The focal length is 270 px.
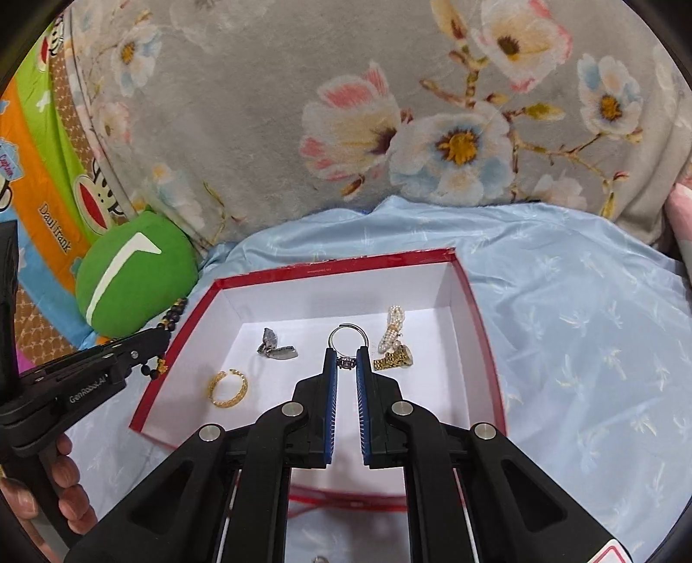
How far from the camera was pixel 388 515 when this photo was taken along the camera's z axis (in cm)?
16.5

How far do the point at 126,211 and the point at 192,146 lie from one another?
1.109 ft

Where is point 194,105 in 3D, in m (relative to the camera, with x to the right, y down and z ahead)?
(-0.272, -0.329, 0.334)

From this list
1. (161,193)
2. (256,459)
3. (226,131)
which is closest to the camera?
(256,459)

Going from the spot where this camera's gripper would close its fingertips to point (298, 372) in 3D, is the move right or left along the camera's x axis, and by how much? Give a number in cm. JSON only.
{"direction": "left", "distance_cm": 6.1}

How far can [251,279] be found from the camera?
1.151ft

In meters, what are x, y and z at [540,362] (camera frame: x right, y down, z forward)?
(0.210, 0.078, 0.229)

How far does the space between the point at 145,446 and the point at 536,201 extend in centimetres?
76.2

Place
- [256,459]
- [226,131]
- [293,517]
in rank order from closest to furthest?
[256,459], [293,517], [226,131]

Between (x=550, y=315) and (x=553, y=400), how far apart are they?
11.9 cm

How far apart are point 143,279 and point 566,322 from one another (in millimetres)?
776

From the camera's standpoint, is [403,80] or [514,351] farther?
[403,80]

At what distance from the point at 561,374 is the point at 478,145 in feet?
1.137

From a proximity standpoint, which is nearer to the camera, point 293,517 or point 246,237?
point 293,517

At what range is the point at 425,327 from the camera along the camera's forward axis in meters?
0.322

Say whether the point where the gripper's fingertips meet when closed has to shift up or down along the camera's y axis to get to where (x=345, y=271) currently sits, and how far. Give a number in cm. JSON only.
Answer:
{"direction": "up", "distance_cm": 6.0}

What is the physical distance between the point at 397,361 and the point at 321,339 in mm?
111

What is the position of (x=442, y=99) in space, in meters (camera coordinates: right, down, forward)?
(0.137, -0.277, 0.298)

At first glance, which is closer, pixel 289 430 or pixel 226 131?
pixel 289 430

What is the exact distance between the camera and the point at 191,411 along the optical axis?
0.271 meters

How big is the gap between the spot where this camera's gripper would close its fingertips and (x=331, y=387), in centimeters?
4.0

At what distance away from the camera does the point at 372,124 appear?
35.3 centimetres

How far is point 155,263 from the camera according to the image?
1.635ft

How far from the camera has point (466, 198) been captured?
42.7cm

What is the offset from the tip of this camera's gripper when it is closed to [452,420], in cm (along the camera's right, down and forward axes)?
(9.9, 8.8, 9.4)

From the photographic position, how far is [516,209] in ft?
1.305

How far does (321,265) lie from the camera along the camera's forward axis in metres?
0.323
